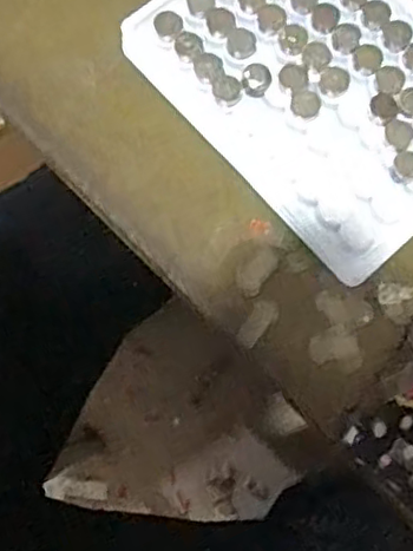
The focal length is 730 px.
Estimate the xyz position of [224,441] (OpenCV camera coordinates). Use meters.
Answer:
(0.024, 0.218, 0.966)

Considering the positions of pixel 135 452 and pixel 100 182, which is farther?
pixel 135 452

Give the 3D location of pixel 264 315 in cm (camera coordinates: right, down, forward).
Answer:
(2.1, 1.4, 26.3)

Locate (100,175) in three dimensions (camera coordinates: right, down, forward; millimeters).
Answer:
(-40, -38, 277)

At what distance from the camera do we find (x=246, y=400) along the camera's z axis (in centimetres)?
93.2

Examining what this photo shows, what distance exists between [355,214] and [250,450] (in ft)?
2.433

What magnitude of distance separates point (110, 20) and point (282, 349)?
14.9 centimetres

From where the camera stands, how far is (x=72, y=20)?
11.47 inches

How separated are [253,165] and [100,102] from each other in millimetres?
67

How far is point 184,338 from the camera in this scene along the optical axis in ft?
3.020

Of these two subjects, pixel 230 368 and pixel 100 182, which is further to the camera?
pixel 230 368

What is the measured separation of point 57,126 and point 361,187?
4.63 inches

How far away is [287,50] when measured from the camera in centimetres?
27.1

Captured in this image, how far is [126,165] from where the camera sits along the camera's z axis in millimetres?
279

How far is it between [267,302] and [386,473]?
7.1 cm

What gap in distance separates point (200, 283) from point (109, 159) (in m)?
0.060

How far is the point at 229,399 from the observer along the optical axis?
0.933 m

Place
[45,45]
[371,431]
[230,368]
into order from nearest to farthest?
[371,431], [45,45], [230,368]

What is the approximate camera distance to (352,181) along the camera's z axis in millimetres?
262

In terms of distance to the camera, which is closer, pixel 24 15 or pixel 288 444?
pixel 24 15

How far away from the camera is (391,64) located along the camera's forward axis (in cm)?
26.8

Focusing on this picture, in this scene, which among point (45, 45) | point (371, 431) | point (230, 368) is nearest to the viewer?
point (371, 431)

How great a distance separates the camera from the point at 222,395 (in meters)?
0.933
